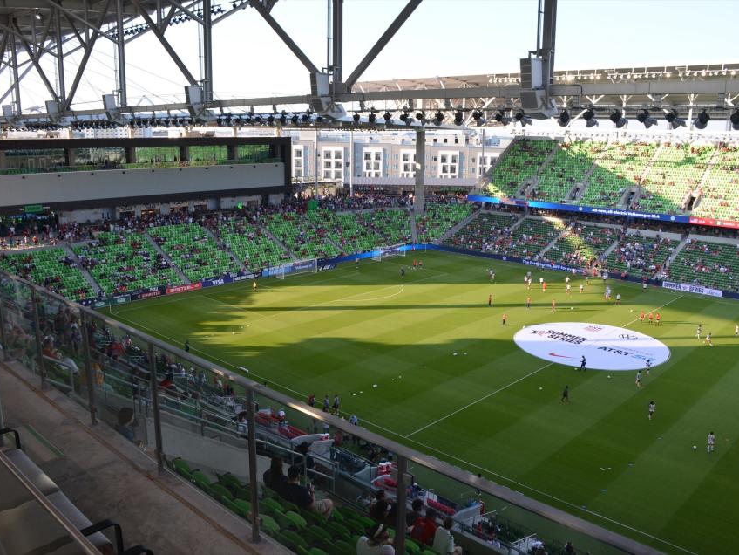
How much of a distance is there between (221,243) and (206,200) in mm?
8502

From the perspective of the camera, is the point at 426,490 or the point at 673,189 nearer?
the point at 426,490

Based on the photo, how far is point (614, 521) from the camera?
18.3 m

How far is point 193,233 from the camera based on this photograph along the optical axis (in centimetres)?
5046

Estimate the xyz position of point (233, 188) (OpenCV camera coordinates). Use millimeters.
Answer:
(-12472, -8088, 58111)

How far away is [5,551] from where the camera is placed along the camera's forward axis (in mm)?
3384

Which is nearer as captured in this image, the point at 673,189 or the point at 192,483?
the point at 192,483

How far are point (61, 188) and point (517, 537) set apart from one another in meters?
47.9

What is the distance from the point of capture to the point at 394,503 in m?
4.72

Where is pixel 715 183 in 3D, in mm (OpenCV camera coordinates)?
(29560, -8013, 54303)

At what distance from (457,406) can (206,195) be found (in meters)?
37.4

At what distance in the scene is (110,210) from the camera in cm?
5068

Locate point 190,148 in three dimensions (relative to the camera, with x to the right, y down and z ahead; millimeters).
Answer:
(-15346, -11014, 54459)

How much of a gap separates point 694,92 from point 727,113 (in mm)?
7665

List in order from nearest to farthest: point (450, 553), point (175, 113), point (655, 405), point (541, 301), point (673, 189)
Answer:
point (450, 553)
point (655, 405)
point (175, 113)
point (541, 301)
point (673, 189)

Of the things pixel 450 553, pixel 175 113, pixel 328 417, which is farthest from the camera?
pixel 175 113

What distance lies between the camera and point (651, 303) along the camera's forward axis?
1691 inches

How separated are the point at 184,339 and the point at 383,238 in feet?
97.7

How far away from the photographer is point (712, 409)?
86.3ft

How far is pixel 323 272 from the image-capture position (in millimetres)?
50599

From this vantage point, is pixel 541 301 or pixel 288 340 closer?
pixel 288 340

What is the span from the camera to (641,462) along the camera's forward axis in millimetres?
21940

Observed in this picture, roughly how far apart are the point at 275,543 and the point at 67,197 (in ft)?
156
